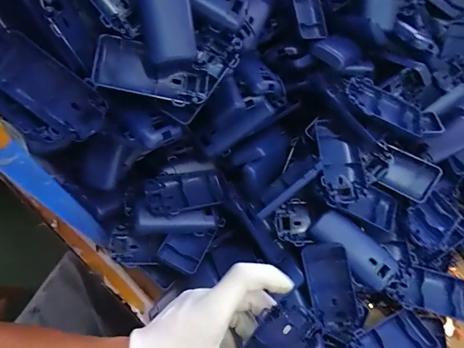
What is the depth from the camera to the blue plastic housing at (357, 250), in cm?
37.6
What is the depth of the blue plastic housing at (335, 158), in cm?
38.2
